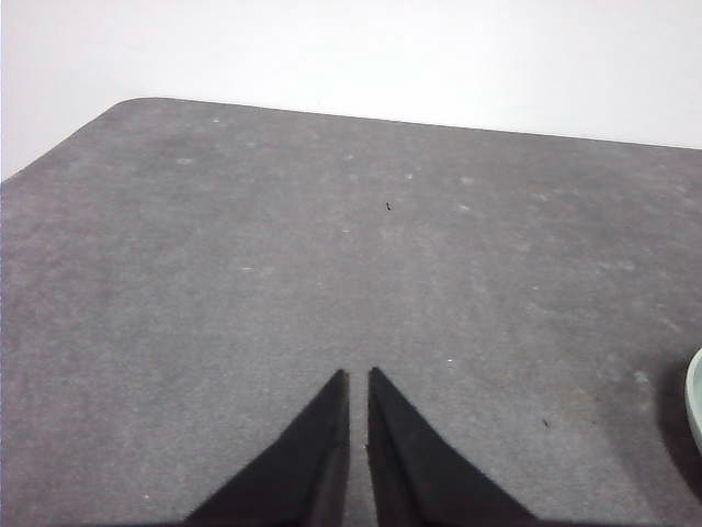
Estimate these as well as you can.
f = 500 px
The estimated depth of pixel (350, 287) from the camera is 36.2 centimetres.
The estimated depth of pixel (106, 327) from the camera is 30.0 centimetres.
The estimated depth of pixel (102, 488) from the camera is 21.7 centimetres.
The estimated depth of pixel (582, 188) from the camera is 56.8 centimetres.
The estimated depth of pixel (391, 71) from the camera is 66.6 centimetres.
The estimated depth of pixel (15, 441) from the camera is 23.0 centimetres.
